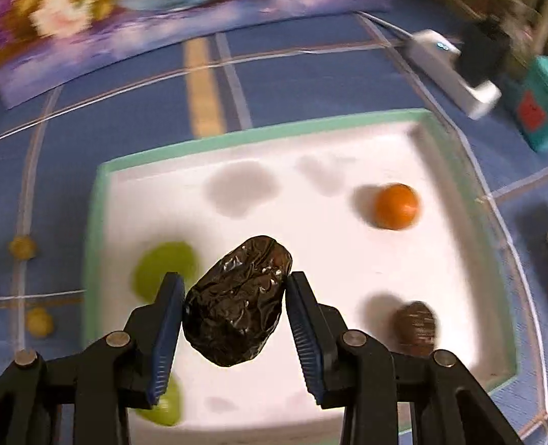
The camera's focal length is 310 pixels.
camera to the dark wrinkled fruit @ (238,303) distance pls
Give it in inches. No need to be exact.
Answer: About 4in from the camera.
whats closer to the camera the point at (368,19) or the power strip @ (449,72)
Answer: It looks like the power strip @ (449,72) is nearer.
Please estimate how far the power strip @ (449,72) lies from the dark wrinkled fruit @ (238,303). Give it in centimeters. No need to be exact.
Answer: 32cm
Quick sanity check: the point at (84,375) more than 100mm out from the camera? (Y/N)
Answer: N
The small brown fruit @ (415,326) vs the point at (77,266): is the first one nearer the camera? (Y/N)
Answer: Y
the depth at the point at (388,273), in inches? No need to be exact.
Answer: 8in or so.
